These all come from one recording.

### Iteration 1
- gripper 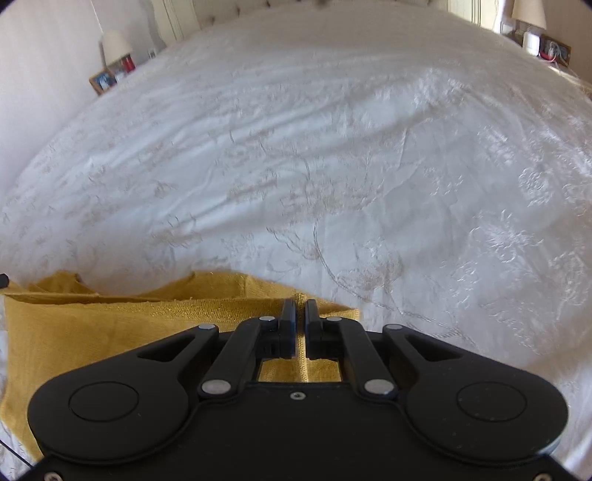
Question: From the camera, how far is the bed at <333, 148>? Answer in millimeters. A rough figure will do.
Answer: It's about 304 mm away.

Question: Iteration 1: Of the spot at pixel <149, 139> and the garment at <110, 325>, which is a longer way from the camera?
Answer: The spot at pixel <149, 139>, I'd say.

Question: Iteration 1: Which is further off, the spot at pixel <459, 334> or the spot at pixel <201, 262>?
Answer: The more distant is the spot at pixel <201, 262>.


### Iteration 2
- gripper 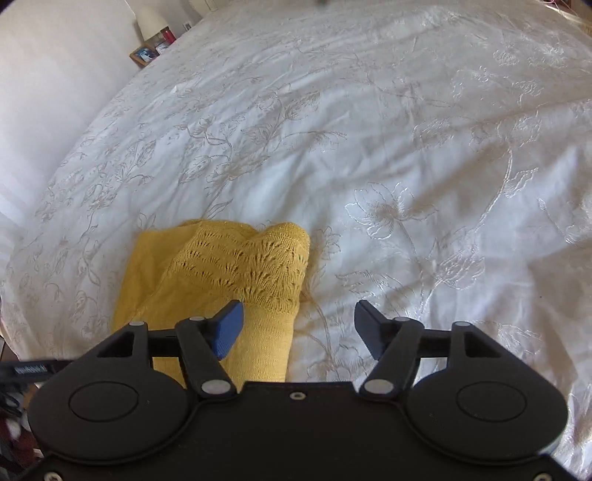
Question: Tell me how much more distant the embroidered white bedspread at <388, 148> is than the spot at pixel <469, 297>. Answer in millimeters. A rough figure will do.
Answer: My estimate is 93 mm.

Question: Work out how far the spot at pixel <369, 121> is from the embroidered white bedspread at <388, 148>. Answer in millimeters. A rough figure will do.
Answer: Straight line: 51 mm.

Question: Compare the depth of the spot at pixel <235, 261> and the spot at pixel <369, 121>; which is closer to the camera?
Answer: the spot at pixel <235, 261>

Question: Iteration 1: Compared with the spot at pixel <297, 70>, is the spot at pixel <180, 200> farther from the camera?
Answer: No.

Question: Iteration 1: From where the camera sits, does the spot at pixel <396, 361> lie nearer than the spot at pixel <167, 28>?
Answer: Yes.

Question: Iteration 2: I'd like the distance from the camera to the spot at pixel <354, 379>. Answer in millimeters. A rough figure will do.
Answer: About 162 mm from the camera.

